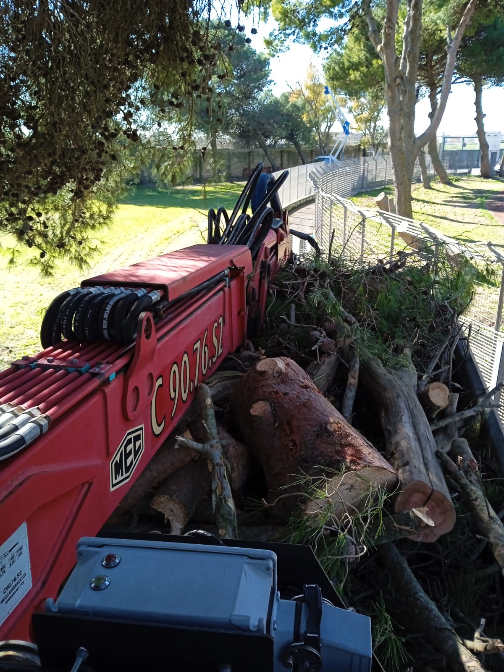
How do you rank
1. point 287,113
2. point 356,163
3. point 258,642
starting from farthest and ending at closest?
point 287,113
point 356,163
point 258,642

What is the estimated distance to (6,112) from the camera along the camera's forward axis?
4.85m

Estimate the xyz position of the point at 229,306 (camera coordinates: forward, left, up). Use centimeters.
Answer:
(394, 16, 21)

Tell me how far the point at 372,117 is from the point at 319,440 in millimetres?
54320

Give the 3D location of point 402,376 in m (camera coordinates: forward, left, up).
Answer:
(4.14, -1.11, -0.30)

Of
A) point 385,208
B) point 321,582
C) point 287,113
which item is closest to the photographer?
point 321,582

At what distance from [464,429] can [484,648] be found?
6.46ft

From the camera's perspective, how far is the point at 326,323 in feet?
15.1

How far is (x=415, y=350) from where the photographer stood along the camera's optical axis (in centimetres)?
492

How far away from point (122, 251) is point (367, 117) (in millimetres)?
42132

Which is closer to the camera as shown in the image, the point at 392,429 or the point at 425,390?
the point at 392,429

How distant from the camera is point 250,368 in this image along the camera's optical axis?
3664 millimetres

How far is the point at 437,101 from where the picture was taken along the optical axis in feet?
96.1

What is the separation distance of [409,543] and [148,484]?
1596 millimetres

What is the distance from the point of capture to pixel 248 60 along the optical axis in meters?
42.8

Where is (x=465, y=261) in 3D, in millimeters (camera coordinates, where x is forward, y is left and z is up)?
(6062, -2306, 805)

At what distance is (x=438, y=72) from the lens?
28.3 meters

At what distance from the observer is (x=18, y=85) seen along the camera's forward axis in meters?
4.81

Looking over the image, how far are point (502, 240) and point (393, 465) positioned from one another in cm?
1615

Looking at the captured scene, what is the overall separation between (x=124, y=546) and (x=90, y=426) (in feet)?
1.82

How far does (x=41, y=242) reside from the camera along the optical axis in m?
6.57

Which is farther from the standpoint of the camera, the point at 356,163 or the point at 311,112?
the point at 311,112
